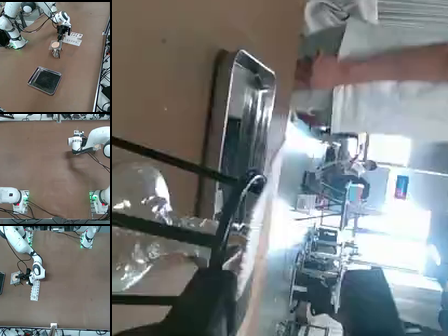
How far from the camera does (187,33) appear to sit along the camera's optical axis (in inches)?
15.25

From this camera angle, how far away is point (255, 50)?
59.1 centimetres

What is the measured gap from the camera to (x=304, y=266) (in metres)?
6.538

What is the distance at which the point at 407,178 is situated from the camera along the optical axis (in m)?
5.984

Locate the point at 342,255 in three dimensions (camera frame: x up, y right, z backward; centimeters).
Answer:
(-133.3, 96.5, -636.4)

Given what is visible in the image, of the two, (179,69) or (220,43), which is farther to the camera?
(220,43)

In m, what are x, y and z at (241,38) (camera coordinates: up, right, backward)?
(0.164, -0.048, -0.529)

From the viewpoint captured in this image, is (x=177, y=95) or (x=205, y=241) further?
(x=177, y=95)

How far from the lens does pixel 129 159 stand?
32.9 cm

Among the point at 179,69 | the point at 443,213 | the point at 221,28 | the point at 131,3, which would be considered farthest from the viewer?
the point at 443,213

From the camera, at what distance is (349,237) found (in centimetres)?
629.0

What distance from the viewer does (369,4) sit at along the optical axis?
5.381ft

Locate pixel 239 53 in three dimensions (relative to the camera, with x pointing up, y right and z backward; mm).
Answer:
(127, -45, -463)

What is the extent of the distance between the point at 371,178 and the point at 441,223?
121.3 cm

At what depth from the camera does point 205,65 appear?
436 millimetres

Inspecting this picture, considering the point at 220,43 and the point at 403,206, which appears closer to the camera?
the point at 220,43

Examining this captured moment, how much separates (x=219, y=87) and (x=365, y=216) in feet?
19.488

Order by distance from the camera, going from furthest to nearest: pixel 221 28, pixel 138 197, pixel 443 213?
pixel 443 213, pixel 221 28, pixel 138 197

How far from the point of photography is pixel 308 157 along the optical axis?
19.406 ft

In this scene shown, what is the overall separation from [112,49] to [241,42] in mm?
269

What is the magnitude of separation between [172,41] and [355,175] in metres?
5.908

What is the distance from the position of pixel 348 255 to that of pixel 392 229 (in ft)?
2.578

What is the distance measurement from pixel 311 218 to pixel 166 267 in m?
6.026
